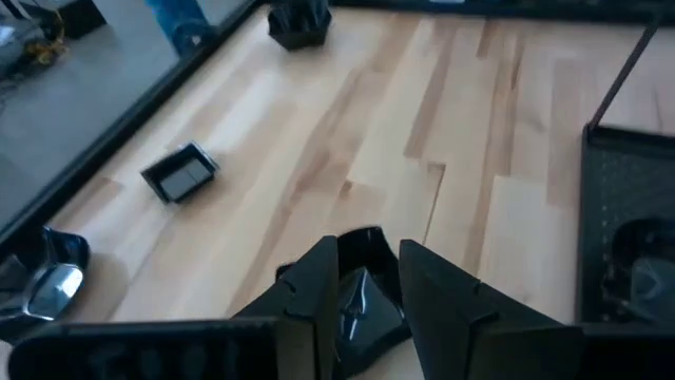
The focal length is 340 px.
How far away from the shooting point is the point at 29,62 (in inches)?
94.13

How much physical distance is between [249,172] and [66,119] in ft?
7.284

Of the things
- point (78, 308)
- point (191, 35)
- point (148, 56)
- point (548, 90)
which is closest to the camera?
point (78, 308)

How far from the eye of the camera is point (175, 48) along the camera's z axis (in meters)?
0.514

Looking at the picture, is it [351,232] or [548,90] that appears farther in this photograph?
[548,90]

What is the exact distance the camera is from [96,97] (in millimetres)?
2047

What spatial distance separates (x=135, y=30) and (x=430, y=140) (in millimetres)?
2937

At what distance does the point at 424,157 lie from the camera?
0.336 m

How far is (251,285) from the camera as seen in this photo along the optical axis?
27.8 centimetres

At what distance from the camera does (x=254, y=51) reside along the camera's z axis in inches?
19.45

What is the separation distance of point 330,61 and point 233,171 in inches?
8.12

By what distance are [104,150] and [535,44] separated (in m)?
0.532

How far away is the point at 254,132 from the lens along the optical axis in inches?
15.34

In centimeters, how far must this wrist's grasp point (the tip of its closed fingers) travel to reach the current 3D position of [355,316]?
15.3

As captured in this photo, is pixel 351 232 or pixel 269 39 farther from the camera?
pixel 269 39

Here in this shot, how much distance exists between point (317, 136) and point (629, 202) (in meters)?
0.287

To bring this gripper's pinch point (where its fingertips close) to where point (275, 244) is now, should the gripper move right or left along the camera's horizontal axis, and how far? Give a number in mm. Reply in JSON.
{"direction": "left", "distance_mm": 67}

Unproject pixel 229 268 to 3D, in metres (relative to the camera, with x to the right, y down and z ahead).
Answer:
(-0.095, 0.064, 0.290)

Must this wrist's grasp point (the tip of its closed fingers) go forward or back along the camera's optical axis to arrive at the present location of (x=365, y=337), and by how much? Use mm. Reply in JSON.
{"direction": "forward", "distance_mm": 125}

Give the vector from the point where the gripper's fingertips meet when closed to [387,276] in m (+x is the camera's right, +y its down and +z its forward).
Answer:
(0.025, 0.043, 0.146)

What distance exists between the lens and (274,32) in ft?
1.502

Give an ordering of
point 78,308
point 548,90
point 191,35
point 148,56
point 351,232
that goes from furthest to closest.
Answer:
1. point 148,56
2. point 191,35
3. point 548,90
4. point 78,308
5. point 351,232

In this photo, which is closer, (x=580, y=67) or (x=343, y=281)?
(x=343, y=281)

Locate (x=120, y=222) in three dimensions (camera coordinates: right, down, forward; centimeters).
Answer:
(-21.7, 2.9, 33.4)

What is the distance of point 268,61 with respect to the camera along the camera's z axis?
0.473m

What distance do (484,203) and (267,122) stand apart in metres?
0.250

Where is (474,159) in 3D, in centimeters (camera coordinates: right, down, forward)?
(12.8, -3.2, 32.7)
